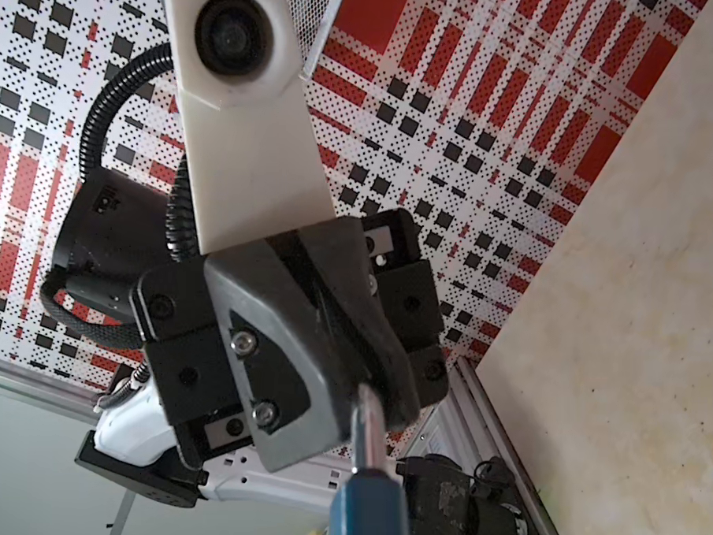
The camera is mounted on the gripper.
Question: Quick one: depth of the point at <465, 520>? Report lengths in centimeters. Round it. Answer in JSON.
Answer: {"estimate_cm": 48}

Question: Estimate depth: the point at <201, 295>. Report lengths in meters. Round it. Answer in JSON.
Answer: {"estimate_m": 0.17}

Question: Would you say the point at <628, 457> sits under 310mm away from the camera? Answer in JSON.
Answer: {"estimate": false}

